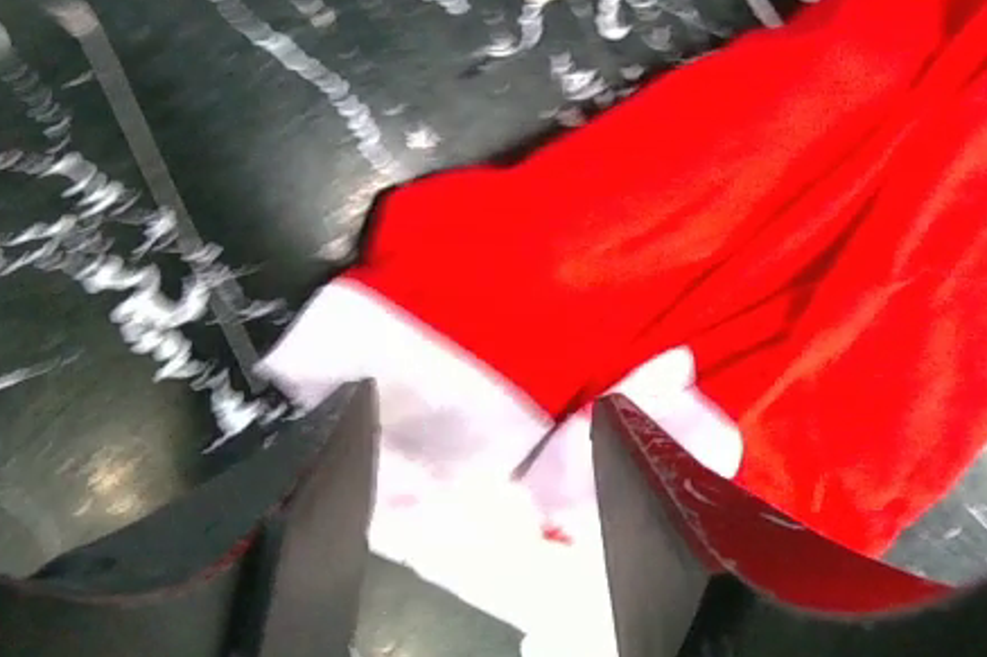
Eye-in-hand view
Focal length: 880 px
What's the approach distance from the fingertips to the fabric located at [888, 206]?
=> Around 41 mm
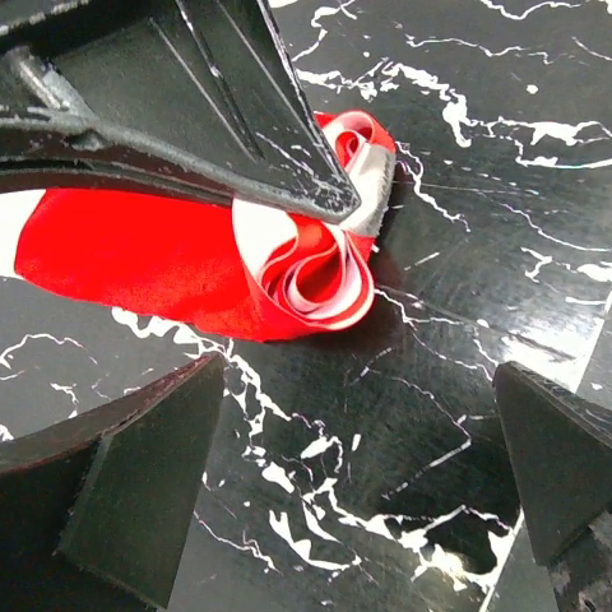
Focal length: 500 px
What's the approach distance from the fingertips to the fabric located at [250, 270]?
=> Around 22 mm
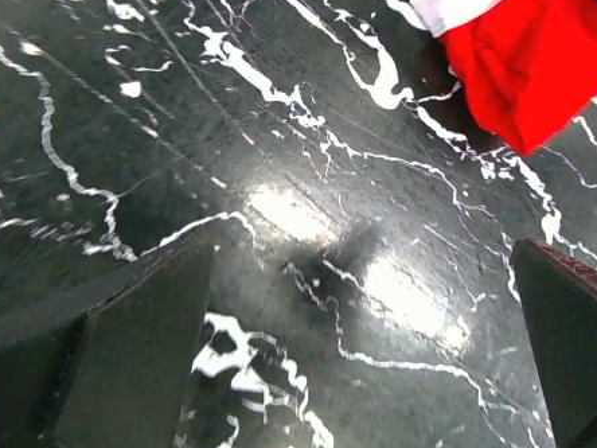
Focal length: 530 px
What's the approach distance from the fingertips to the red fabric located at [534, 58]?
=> Around 85 mm
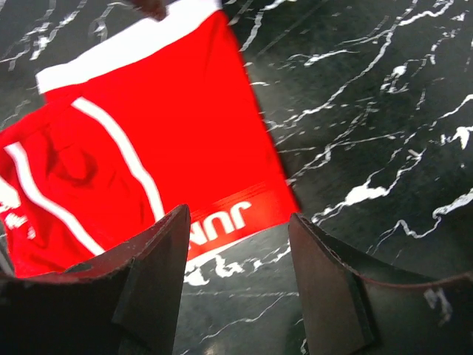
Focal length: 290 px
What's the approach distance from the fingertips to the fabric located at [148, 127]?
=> Around 106 mm
